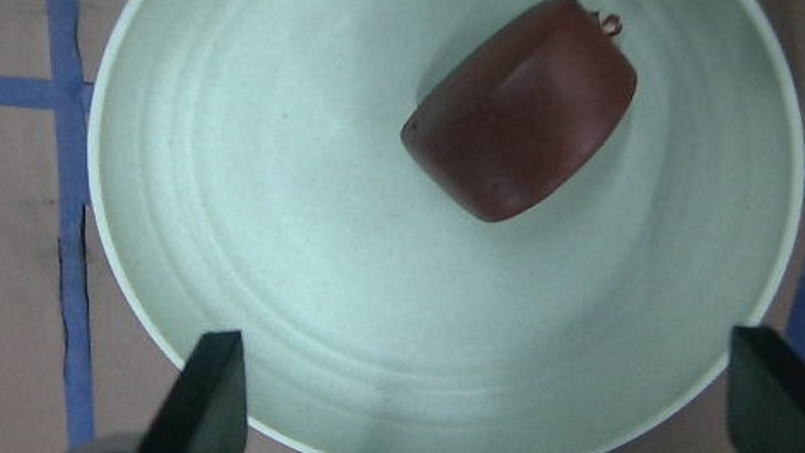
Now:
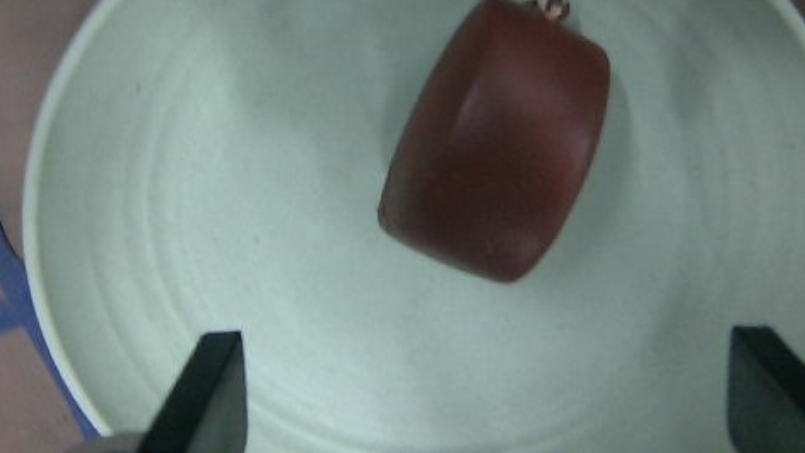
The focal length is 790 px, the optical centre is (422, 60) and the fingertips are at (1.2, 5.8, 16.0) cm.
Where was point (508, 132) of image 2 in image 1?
[542, 104]
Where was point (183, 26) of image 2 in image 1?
out of view
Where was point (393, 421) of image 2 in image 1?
[327, 311]
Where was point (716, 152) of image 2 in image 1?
[683, 192]
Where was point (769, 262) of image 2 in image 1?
[688, 296]
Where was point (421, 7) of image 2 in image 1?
out of view
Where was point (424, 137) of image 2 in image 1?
[474, 81]
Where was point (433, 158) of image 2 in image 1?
[475, 99]
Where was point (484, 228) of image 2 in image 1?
[491, 168]
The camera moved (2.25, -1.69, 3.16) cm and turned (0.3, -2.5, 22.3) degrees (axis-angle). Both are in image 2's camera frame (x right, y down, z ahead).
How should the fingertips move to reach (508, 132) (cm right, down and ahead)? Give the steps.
Same point in image 1: (542, 104)
Lens distortion: small
Without the rotation = (542, 104) rotated by (-0.3, 2.5, -22.3) degrees = (585, 53)
Parallax in y = 53 - 132 = -79 px
Pixels from centre = 53 - 60 = -7 px
Depth = (focal length * move down - pixels from centre * move ahead) / parallax = (790 * (-1.69) - (-7) * 3.16) / (-79) = (-1335.1 - (-22.12)) / (-79) = -1312.98 / (-79) = 16.6 cm
Right of the camera = (x - centre x) * depth / focal length = (508 - 422) * 16.6 / 790 = 1.8 cm
Down from the camera = (y - centre y) * depth / focal length = (132 - 60) * 16.6 / 790 = 1.5 cm
From the fingertips = (right, down, depth) - fingertips = (1.8, 1.5, 16.6) - (1.2, 5.8, 16.0) = (0.6, -4.3, 0.6) cm
Between the fingers? no
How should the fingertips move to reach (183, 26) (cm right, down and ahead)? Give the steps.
Same point in image 1: out of view, so can't triangulate
Depth by eye ≈ 18.5 cm
Right of the camera = (x - centre x) * depth / focal length = (183 - 422) * 18.5 / 790 = -5.6 cm
Down from the camera = (y - centre y) * depth / focal length = (26 - 60) * 18.5 / 790 = -0.8 cm
From the fingertips = (right, down, depth) - fingertips = (-5.6, -0.8, 18.5) - (1.2, 5.8, 16.0) = (-6.8, -6.6, 2.5) cm
Between the fingers? no
